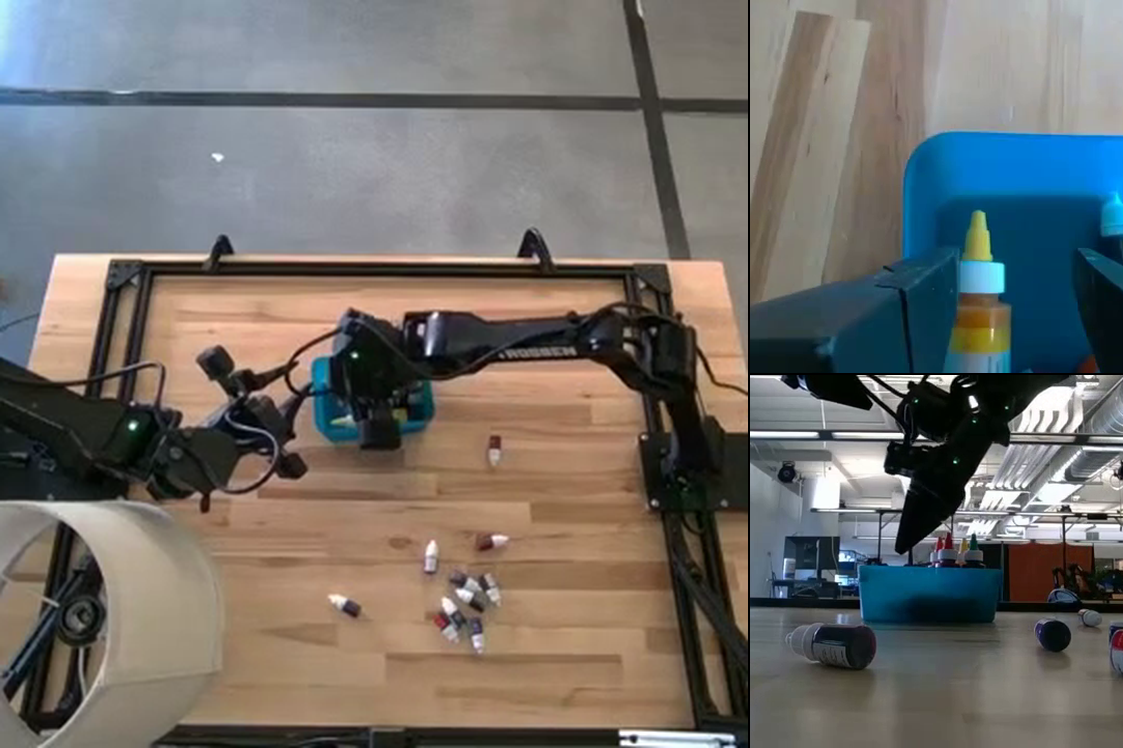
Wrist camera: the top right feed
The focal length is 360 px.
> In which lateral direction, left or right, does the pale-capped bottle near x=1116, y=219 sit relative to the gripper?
Right, judging by the image.
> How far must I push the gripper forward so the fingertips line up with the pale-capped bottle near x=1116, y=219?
Approx. 0.079 meters.
